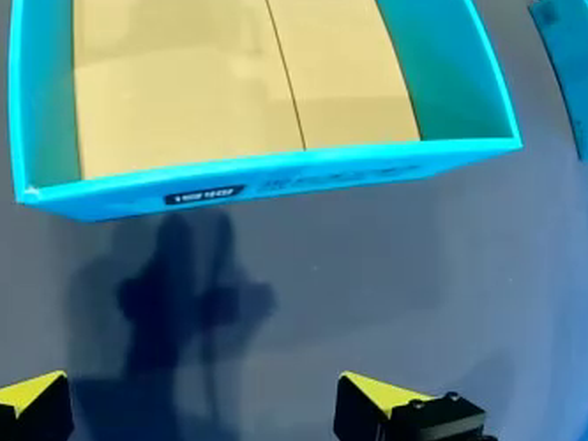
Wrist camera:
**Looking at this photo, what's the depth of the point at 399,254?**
About 15.3 in.

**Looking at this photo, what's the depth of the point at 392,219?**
About 15.3 in.

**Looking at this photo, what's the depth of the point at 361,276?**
About 14.7 in.

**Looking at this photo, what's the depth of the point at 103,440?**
About 11.2 in.

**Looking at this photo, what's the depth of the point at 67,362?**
About 11.1 in.

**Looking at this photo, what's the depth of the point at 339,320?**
About 14.3 in.

